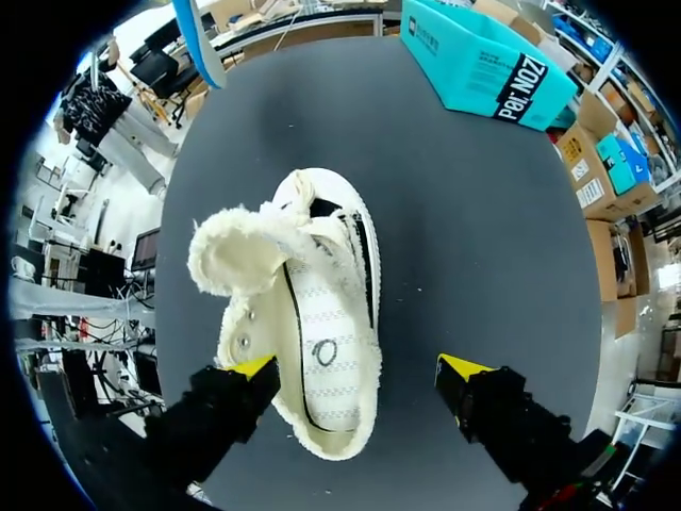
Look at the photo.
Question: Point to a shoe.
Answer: <320, 352>

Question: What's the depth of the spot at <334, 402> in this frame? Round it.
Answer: 7 in

